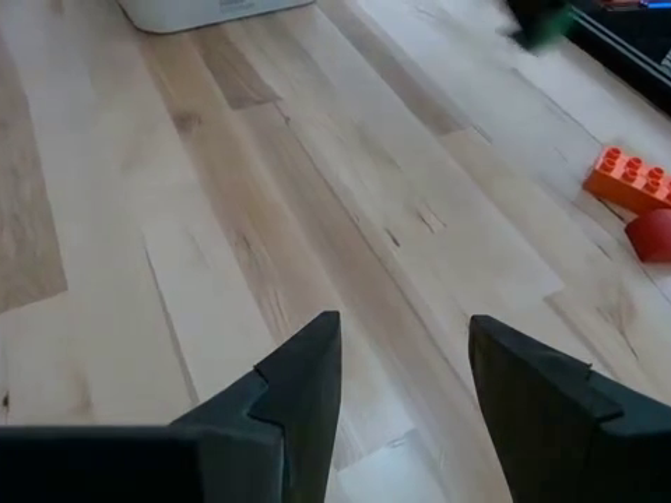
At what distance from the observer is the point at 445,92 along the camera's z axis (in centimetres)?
38.4

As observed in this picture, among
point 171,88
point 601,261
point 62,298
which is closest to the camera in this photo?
point 62,298

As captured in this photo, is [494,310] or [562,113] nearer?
[494,310]

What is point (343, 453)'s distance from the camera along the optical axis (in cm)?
20.9

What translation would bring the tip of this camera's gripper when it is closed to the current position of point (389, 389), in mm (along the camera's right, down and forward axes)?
(9, 51, 120)

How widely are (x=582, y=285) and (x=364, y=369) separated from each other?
0.150m

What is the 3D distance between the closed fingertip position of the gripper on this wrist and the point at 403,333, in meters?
0.143

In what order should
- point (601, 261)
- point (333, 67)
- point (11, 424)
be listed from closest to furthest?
point (11, 424) → point (601, 261) → point (333, 67)

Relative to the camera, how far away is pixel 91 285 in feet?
0.834

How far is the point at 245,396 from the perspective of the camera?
67 millimetres

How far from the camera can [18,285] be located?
0.825 ft

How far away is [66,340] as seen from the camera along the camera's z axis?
0.770 feet

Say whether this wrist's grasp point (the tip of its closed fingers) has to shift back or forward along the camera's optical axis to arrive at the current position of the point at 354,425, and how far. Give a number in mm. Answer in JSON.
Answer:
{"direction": "forward", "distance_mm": 109}

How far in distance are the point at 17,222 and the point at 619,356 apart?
35.6 centimetres

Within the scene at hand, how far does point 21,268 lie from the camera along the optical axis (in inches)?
10.15

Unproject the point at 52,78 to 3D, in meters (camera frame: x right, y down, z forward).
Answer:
(-0.214, -0.131, 0.358)

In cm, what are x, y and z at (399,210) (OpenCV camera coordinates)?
(4.3, -2.7, 30.1)

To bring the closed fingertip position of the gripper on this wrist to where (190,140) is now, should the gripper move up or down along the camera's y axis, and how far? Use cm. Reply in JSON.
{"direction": "up", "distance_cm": 9.7}

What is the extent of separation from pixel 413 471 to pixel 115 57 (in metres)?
0.378

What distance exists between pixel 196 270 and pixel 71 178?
0.366 ft

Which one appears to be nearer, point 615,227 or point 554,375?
point 554,375

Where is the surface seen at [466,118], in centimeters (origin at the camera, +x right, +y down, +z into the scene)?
(10.7, -10.9, 36.5)

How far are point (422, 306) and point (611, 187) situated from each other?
176 mm

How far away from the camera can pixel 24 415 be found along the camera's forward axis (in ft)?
0.698

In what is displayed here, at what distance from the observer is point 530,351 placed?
0.080 meters

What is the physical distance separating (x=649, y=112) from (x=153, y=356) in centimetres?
44.7
